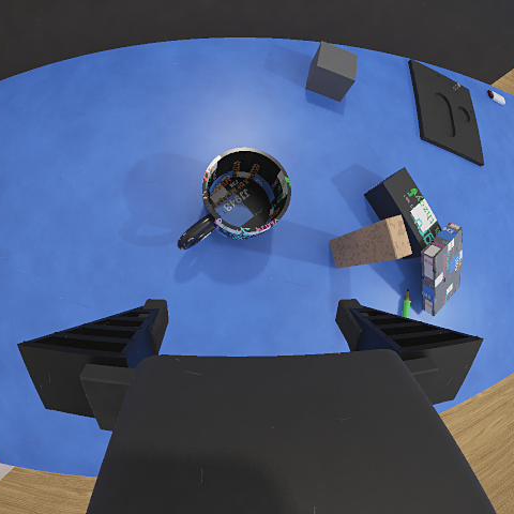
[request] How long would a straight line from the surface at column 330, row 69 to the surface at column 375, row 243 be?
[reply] Around 0.21m.
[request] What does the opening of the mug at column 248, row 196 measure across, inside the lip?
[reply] Around 0.07m.
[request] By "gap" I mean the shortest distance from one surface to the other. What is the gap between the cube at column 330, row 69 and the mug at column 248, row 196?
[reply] Around 0.14m.
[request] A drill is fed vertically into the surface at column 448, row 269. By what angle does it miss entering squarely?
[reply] Around 33°.
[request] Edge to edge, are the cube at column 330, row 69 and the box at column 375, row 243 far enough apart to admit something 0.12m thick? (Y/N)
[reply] Y.
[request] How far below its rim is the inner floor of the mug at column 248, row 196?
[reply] Around 0.06m.
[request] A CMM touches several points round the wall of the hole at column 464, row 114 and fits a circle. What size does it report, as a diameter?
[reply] Around 0.03m.
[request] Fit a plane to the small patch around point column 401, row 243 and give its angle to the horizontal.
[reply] Around 0°.
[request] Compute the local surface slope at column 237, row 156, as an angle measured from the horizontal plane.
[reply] Around 88°.
